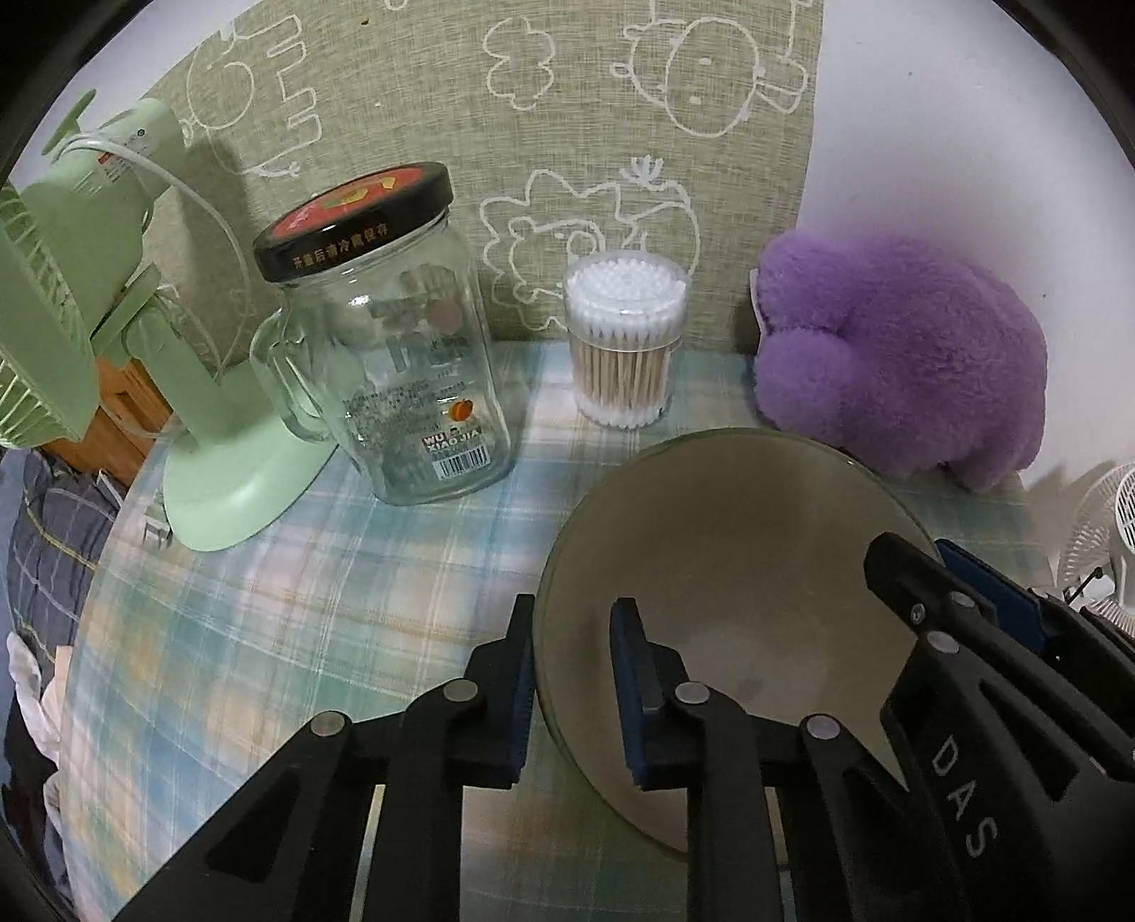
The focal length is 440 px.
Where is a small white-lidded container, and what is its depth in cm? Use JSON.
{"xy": [624, 299], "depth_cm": 17.1}
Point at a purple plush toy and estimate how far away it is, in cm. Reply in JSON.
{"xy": [896, 353], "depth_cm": 15.7}
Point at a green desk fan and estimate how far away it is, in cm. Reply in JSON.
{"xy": [226, 471], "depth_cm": 20.3}
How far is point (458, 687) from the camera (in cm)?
7.8
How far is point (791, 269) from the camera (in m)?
0.170
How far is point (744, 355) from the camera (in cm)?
25.1
